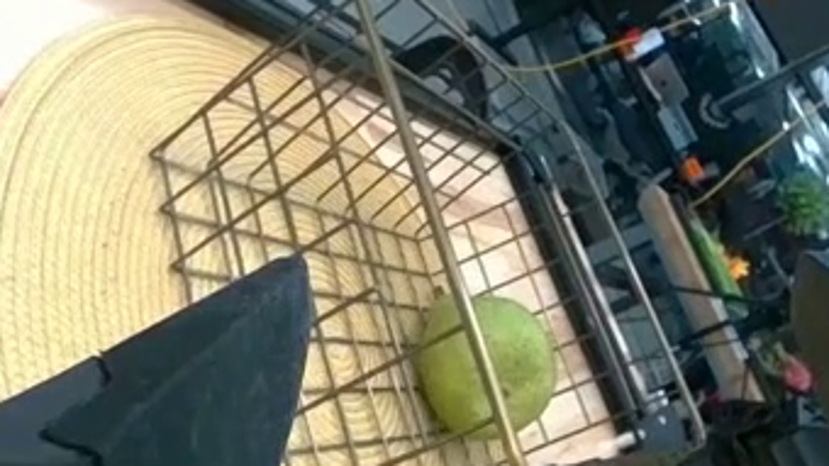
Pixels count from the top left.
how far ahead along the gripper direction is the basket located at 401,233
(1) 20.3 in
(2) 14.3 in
(2) 14.3 in
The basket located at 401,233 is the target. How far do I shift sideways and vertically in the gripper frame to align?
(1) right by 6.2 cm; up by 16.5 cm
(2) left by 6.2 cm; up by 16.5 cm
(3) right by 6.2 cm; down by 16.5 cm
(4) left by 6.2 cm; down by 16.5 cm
(4) left by 6.2 cm; down by 16.5 cm
